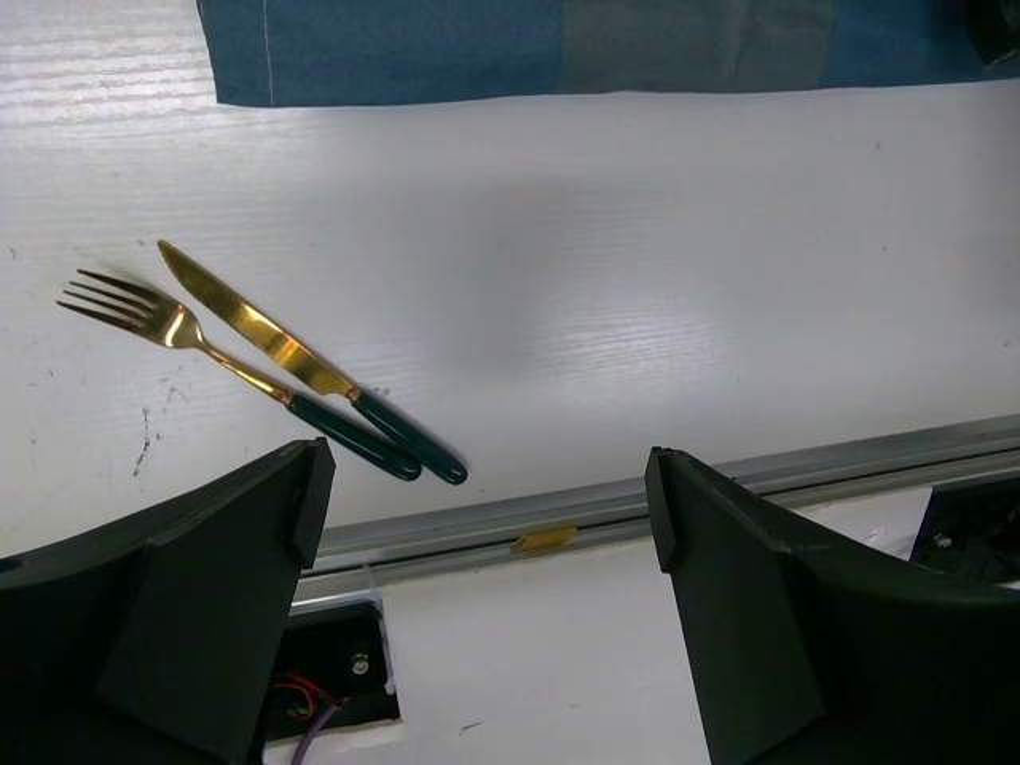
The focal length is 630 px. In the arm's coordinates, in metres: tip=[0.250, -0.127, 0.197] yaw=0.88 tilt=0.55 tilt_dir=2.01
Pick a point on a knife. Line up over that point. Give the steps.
Knife: pixel (271, 343)
Spot straight below the gripper: (407, 283)
Gap right in the image ≈ -0.069 m
Gap up in the image ≈ -0.027 m
Image right, in the arm's axes = (cos(yaw), sin(yaw)) = (cos(0.88), sin(0.88)) = (0.637, 0.771)
Image up, in the arm's axes = (-sin(yaw), cos(yaw)) = (-0.771, 0.637)
Move = gap right × image right + gap up × image up = -0.069 × (0.637, 0.771) + (-0.027) × (-0.771, 0.637) = (-0.023, -0.070) m
Target = tip + move = (0.250, -0.127) + (-0.023, -0.070) = (0.227, -0.197) m
Length of the move = √((-0.023)² + (-0.070)²) = 0.074 m
Lined up before moving (within 0.02 m)? 0.074 ≥ 0.02, so no
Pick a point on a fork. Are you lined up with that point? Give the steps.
Fork: pixel (160, 319)
Spot straight below the gripper: (407, 283)
Gap right in the image ≈ -0.118 m
Gap up in the image ≈ -0.012 m
Image right, in the arm's axes = (cos(yaw), sin(yaw)) = (cos(0.88), sin(0.88)) = (0.637, 0.771)
Image up, in the arm's axes = (-sin(yaw), cos(yaw)) = (-0.771, 0.637)
Move = gap right × image right + gap up × image up = -0.118 × (0.637, 0.771) + (-0.012) × (-0.771, 0.637) = (-0.066, -0.099) m
Target = tip + move = (0.250, -0.127) + (-0.066, -0.099) = (0.184, -0.226) m
Length of the move = √((-0.066)² + (-0.099)²) = 0.119 m
Lined up (within 0.02 m)? 0.119 ≥ 0.02, so no
